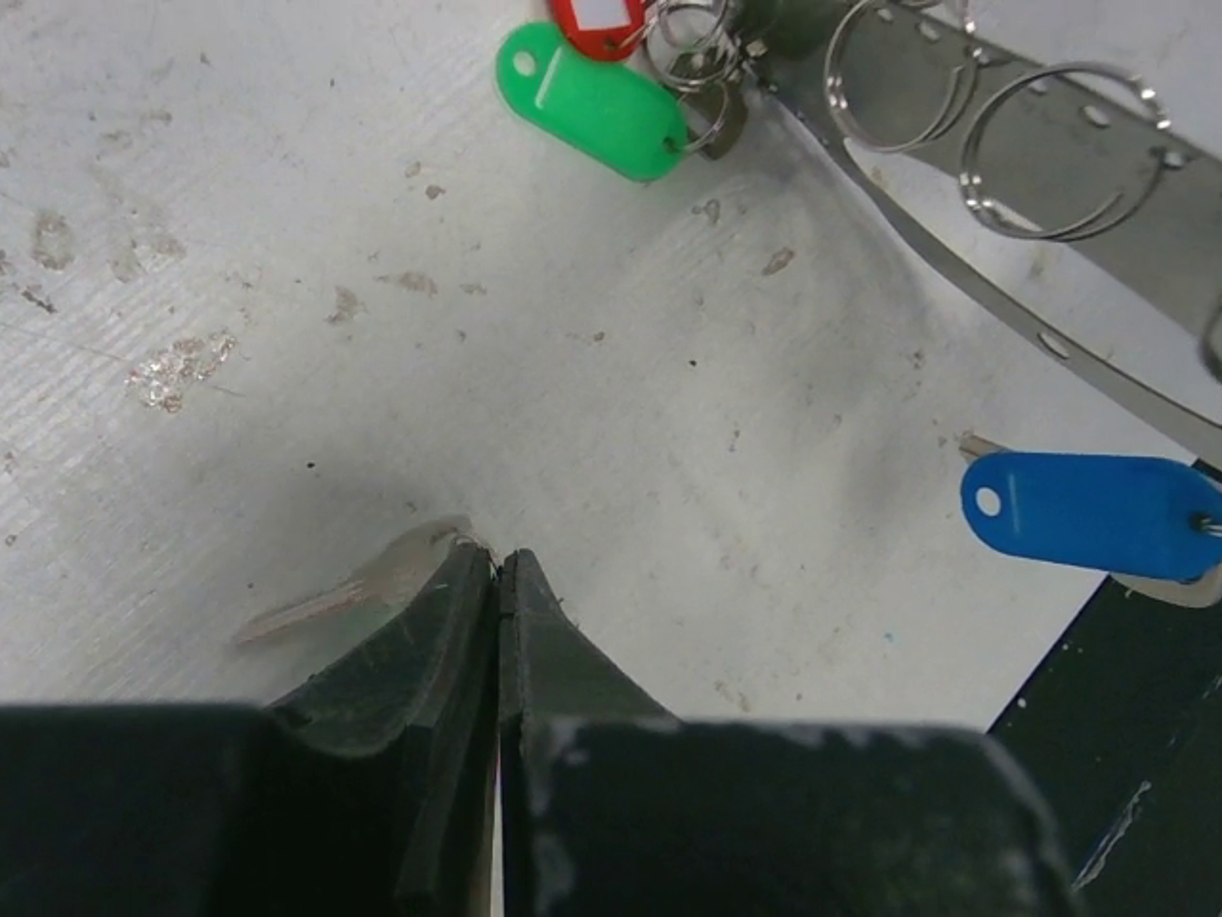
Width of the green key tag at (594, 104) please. 2.1 centimeters.
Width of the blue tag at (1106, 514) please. 2.0 centimeters.
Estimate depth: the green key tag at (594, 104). 18.9 centimeters.
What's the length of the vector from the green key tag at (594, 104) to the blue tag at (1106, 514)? 13.4 centimeters.
